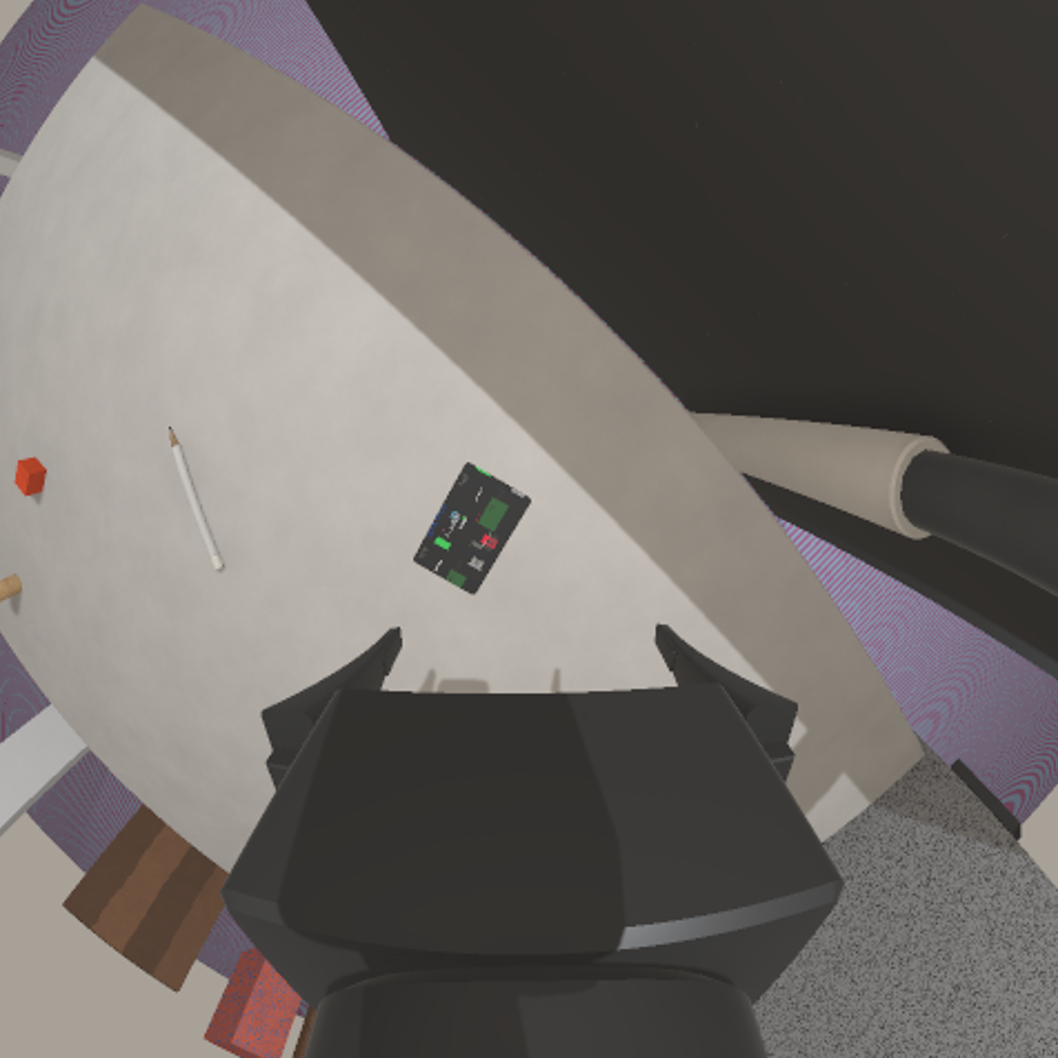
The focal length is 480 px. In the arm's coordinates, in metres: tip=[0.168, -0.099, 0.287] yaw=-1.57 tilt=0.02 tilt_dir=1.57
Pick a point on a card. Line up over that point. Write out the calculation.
Card: pixel (472, 527)
Spot straight below the gripper: (532, 509)
Gap right in the picture ≈ -0.043 m
Gap up in the picture ≈ -0.013 m
Picture right, in the arm's axes = (cos(yaw), sin(yaw)) = (cos(-1.57), sin(-1.57)) = (0.001, -1.000)
Picture up, in the arm's axes = (-sin(yaw), cos(yaw)) = (1.000, 0.001)
Move = gap right × picture right + gap up × picture up = -0.043 × (0.001, -1.000) + (-0.013) × (1.000, 0.001) = (-0.013, 0.043) m
Goal = tip + move = (0.168, -0.099) + (-0.013, 0.043) = (0.155, -0.056) m
Length of the move = √((-0.013)² + 0.043²) = 0.045 m
Lined up before the move (within 0.02 m)? 0.045 ≥ 0.02, so no
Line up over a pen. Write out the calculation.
Pen: pixel (194, 503)
Spot straight below the gripper: (532, 509)
Gap right in the picture ≈ -0.282 m
Gap up in the picture ≈ 0.010 m
Picture right, in the arm's axes = (cos(yaw), sin(yaw)) = (cos(-1.57), sin(-1.57)) = (0.001, -1.000)
Picture up, in the arm's axes = (-sin(yaw), cos(yaw)) = (1.000, 0.001)
Move = gap right × picture right + gap up × picture up = -0.282 × (0.001, -1.000) + 0.010 × (1.000, 0.001) = (0.010, 0.282) m
Goal = tip + move = (0.168, -0.099) + (0.010, 0.282) = (0.178, 0.183) m
Length of the move = √(0.010² + 0.282²) = 0.282 m
Lined up before the move (within 0.02 m)? 0.282 ≥ 0.02, so no
